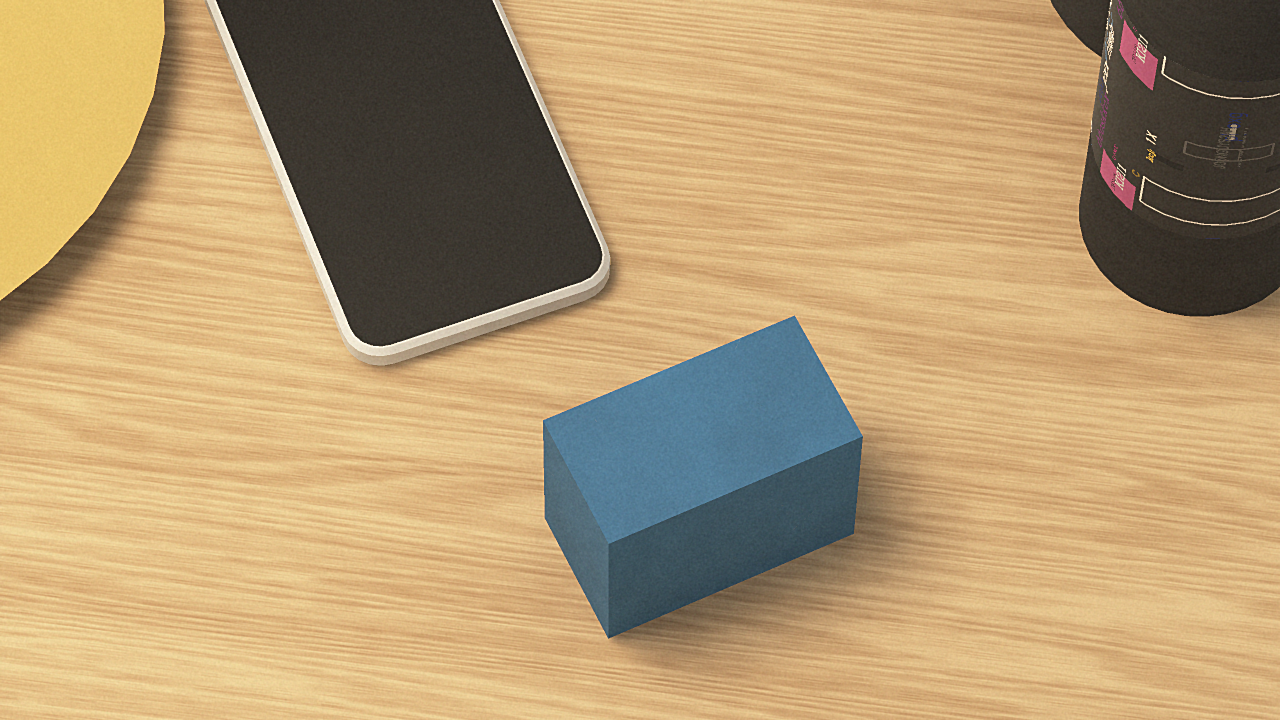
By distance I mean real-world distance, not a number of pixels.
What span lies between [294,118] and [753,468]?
0.584 ft

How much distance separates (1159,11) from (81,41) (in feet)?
0.99

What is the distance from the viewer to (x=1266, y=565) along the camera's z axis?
1.34 meters

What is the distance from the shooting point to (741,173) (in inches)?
55.07

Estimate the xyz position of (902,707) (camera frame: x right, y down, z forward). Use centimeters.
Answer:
(6.5, 8.6, 132.4)

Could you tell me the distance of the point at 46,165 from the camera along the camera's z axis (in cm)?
138.4

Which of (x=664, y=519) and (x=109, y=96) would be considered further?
(x=109, y=96)

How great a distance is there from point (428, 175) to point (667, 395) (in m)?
0.12

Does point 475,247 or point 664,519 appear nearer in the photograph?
point 664,519

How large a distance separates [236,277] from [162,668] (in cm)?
11.3

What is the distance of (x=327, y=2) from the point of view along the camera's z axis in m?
1.41

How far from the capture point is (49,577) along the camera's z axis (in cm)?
134.0

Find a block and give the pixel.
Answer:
(701, 476)

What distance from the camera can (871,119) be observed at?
140.7 centimetres

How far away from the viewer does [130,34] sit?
1.40 metres

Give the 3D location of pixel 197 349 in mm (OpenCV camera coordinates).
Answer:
(-114, -3, 1372)

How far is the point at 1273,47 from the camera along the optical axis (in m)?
1.27
